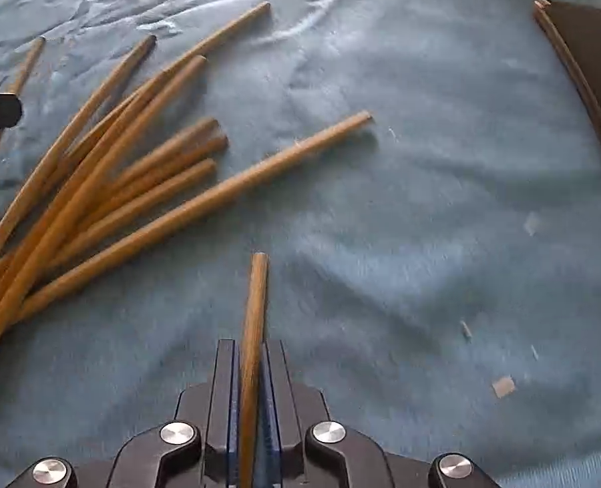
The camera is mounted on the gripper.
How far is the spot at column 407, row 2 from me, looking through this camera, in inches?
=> About 8.1 inches
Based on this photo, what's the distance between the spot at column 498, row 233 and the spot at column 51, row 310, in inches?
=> About 7.0 inches
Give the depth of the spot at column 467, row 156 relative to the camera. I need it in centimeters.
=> About 15.5 centimeters
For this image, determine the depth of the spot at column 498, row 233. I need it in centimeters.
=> About 13.8 centimeters
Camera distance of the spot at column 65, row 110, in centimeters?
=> About 20.4 centimeters
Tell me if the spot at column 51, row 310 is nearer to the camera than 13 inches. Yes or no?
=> Yes
